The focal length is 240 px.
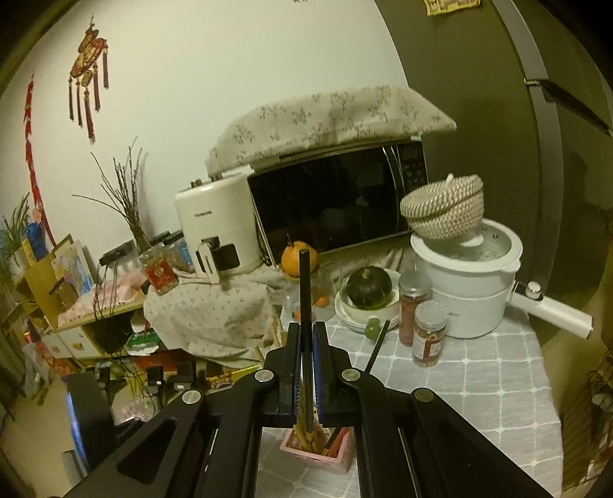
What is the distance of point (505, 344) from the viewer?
32.7 cm

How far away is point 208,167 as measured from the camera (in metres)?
0.43

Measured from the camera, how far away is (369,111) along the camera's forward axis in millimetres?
432

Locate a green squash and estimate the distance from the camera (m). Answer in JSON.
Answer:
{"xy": [370, 291], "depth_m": 0.470}

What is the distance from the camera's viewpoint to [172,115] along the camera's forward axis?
0.65 meters

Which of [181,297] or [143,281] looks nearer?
[181,297]

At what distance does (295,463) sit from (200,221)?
0.60 meters

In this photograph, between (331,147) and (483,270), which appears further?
(331,147)

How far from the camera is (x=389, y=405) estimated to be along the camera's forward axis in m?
0.06

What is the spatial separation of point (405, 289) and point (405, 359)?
0.475ft

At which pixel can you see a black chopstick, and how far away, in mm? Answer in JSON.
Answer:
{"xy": [305, 291], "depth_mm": 122}

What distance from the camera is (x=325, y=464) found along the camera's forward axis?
23.3cm

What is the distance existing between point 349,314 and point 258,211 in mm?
314

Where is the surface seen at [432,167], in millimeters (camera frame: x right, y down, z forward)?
(468, -386, 740)

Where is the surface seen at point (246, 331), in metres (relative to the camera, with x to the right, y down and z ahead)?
(-0.192, 0.191, 0.700)

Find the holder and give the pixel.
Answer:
(318, 452)

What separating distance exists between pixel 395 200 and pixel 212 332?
0.64m

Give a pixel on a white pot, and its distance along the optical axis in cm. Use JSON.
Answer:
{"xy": [471, 284], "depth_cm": 31.4}

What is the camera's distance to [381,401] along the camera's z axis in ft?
0.22

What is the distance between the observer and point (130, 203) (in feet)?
2.40

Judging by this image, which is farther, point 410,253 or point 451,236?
point 410,253
